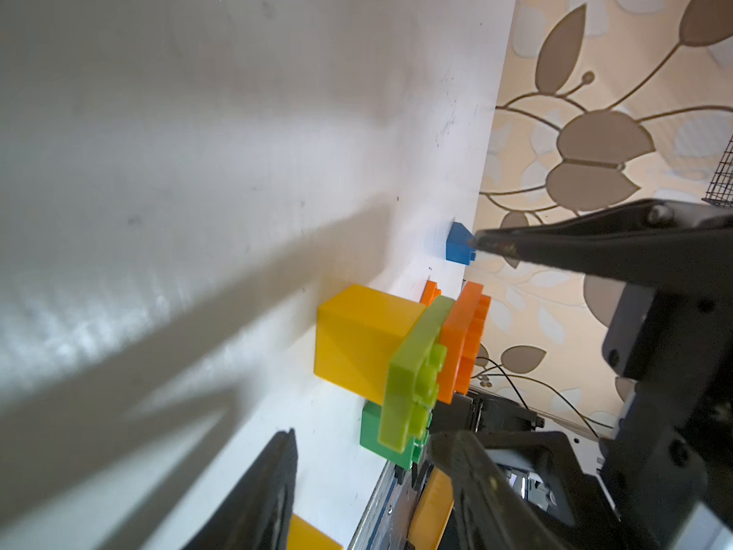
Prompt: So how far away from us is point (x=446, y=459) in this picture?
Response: Looks like 22.6 centimeters.

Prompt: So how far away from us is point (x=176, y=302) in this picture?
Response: Looks like 6.9 centimeters.

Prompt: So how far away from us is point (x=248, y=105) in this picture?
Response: Looks like 7.2 centimeters.

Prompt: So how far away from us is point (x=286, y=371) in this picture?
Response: Looks like 11.5 centimeters.

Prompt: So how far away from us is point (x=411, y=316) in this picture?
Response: Looks like 12.4 centimeters.

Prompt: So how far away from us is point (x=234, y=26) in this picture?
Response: Looks like 6.5 centimeters.

